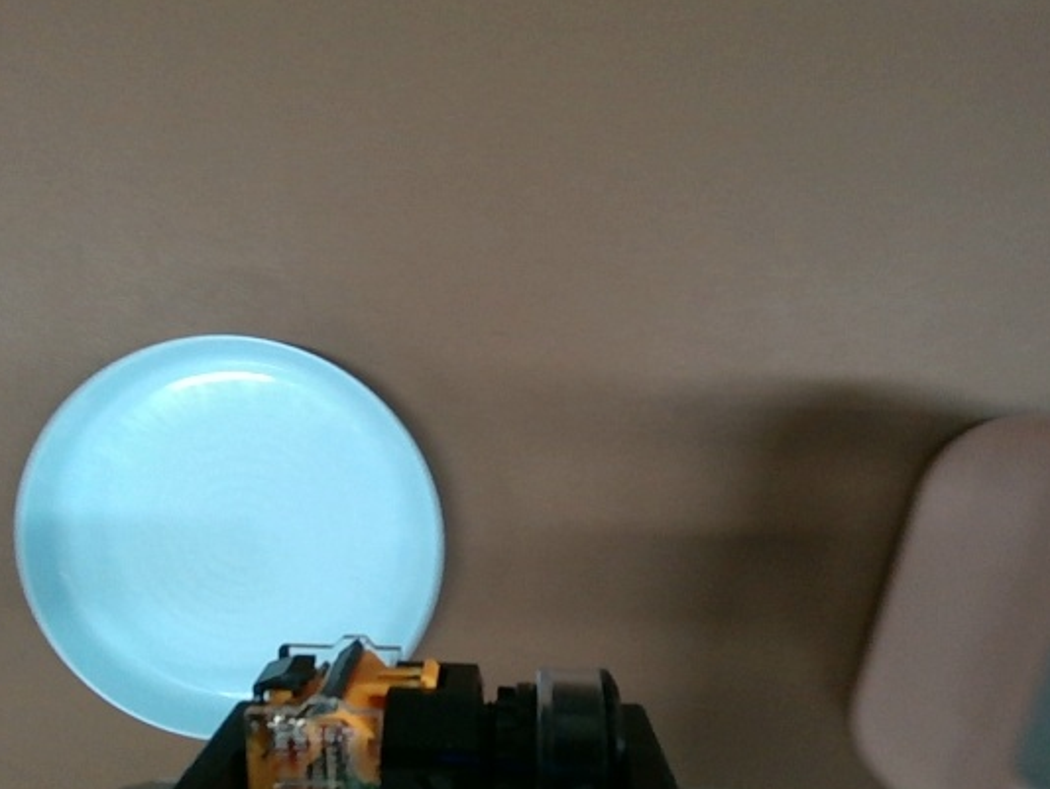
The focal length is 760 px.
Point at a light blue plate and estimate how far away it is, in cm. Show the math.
Pixel: (229, 502)
Edge pixels: (30, 601), (415, 444)
Size in pixels = sqrt((415 - 30)^2 + (601 - 444)^2) = 416 px
True size: about 18.4 cm
Depth = focal length * true size / size in pixels = 760 * 18.4 / 416 = 33.6 cm
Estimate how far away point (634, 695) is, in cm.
38.7
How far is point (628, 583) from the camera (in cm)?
37.7
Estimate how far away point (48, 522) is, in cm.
33.7
